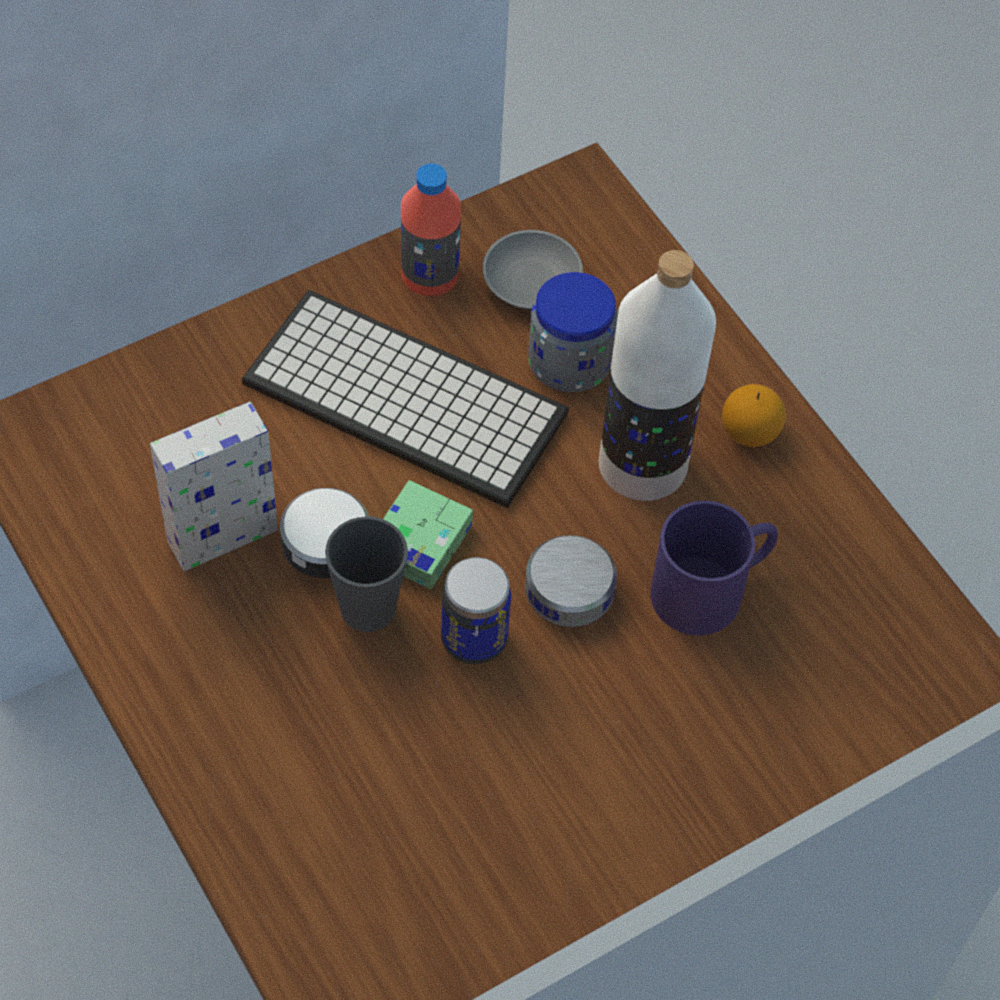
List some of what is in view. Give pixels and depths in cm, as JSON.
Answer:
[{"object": "bottle", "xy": [430, 233], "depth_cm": 213.7}, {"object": "keyboard", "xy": [407, 397], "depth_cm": 213.0}]

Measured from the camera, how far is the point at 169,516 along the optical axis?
1.975 metres

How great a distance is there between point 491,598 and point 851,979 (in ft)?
2.112

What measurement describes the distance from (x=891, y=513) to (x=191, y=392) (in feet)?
2.305

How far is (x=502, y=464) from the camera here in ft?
6.860

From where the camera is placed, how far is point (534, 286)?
222.8 cm

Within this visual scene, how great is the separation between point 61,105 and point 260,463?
1.569 feet

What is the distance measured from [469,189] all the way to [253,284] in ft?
0.982

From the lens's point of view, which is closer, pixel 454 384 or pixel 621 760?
pixel 621 760

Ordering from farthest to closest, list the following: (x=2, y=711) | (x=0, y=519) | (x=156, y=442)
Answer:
(x=2, y=711) → (x=0, y=519) → (x=156, y=442)

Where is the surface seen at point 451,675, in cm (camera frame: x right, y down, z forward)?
(-4.5, 16.2, 198.3)

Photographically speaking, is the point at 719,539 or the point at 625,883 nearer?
the point at 625,883

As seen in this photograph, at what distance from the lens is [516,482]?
2.084 meters

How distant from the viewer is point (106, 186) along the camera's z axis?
7.526 feet

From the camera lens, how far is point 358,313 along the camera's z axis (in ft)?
7.179

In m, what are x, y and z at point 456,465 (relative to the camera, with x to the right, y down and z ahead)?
(-0.042, -0.034, 2.088)

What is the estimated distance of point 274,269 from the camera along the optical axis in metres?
2.564

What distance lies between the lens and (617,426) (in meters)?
2.017
